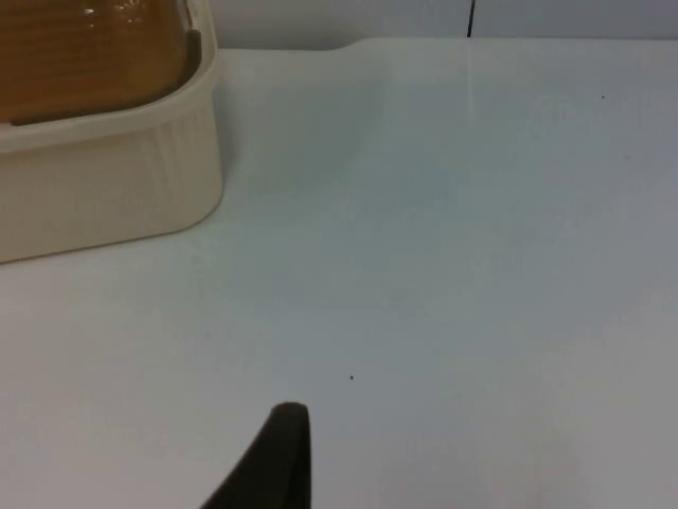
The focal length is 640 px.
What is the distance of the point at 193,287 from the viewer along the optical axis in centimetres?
49.2

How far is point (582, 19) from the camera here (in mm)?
703

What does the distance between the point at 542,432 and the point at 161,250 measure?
0.315 meters

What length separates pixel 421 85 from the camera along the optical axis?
26.25 inches

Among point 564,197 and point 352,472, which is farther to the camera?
point 564,197

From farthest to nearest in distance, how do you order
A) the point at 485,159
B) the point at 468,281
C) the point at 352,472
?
1. the point at 485,159
2. the point at 468,281
3. the point at 352,472

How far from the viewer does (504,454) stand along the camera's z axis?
1.301 ft

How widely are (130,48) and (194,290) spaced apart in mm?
174

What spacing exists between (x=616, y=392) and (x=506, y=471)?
0.313ft

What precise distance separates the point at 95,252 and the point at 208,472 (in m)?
0.218

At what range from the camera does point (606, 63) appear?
27.00 inches

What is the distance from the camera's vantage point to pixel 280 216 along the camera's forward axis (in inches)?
21.33

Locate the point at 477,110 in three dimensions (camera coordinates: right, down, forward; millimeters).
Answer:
(136, -159, 635)

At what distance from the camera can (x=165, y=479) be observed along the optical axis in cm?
39.1

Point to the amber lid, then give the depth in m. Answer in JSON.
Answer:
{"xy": [86, 48], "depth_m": 0.419}

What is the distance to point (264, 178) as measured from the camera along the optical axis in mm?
575

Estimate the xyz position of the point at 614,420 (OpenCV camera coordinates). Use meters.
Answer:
(0.174, 0.093, 0.410)

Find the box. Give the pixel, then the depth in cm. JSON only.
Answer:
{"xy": [107, 180], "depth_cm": 46.5}

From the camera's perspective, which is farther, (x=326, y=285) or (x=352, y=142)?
(x=352, y=142)
